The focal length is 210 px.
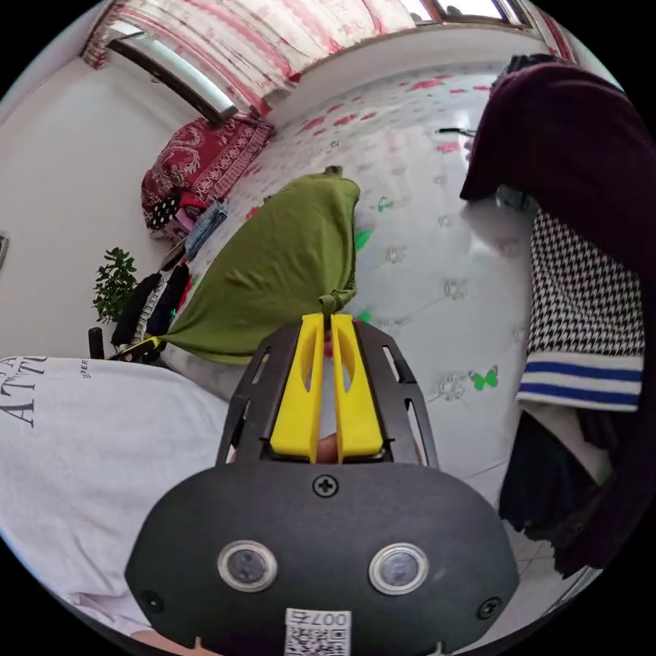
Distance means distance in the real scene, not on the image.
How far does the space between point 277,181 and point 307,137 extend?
61.1 cm

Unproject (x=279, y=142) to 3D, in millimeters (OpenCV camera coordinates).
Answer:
(-442, -1795, 1573)

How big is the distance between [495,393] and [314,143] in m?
1.59

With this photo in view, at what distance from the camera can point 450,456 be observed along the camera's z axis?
277mm

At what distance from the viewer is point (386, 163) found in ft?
2.08

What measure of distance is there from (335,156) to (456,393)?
110.4 cm

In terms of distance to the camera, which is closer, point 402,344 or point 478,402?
point 478,402

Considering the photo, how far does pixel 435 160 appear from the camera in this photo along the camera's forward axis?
520 mm

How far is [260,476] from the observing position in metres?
0.05

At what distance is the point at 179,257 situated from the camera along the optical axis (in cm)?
152.6

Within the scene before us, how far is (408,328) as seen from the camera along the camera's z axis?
0.40 metres

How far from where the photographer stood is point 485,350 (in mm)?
310

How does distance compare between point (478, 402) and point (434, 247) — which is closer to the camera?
point (478, 402)

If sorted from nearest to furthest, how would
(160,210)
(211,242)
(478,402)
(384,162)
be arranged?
(478,402), (384,162), (211,242), (160,210)

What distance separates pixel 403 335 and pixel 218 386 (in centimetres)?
56.5

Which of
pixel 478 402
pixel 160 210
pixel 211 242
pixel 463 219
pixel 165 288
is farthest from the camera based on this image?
pixel 160 210

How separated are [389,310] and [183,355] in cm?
89.3

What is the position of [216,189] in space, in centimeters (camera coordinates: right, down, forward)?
(-100.7, -126.9, 154.3)

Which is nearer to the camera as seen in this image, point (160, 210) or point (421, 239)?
point (421, 239)

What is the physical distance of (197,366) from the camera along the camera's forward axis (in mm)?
734

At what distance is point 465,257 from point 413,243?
0.13 metres

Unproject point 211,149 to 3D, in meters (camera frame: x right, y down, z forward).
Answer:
(-1.112, -1.733, 1.437)

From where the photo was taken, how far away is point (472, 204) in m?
0.41
